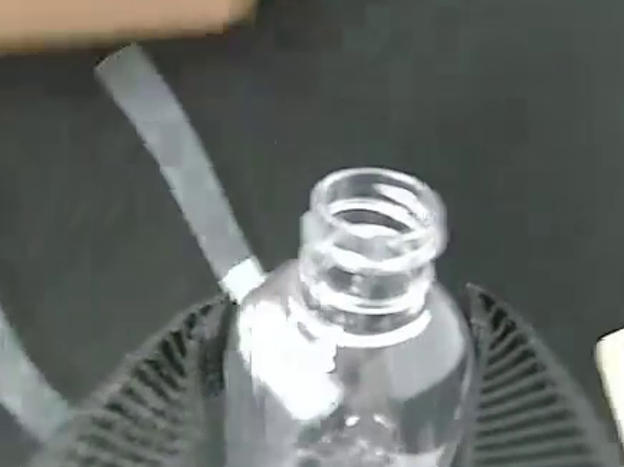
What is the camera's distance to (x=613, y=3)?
282mm

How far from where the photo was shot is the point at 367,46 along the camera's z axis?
258 millimetres

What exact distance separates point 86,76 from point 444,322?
0.578ft

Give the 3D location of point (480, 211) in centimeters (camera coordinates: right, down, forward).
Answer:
(6.7, -0.9, 25.9)

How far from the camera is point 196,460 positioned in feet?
0.313

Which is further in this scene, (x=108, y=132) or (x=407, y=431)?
(x=108, y=132)

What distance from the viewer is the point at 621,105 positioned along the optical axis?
27.7 centimetres

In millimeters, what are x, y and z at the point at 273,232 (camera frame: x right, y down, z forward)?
(-14, -1, 243)

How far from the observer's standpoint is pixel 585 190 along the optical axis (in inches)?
10.59

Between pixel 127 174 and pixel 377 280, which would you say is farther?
pixel 127 174

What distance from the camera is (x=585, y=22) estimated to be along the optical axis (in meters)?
0.278

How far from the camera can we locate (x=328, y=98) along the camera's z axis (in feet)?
0.827

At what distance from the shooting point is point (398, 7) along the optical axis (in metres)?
0.262

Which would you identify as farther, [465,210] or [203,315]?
[465,210]

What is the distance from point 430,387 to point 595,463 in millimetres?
29

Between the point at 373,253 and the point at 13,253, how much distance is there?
0.538ft

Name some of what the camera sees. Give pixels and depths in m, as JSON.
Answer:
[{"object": "loose dip tube", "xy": [171, 164], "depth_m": 0.238}]
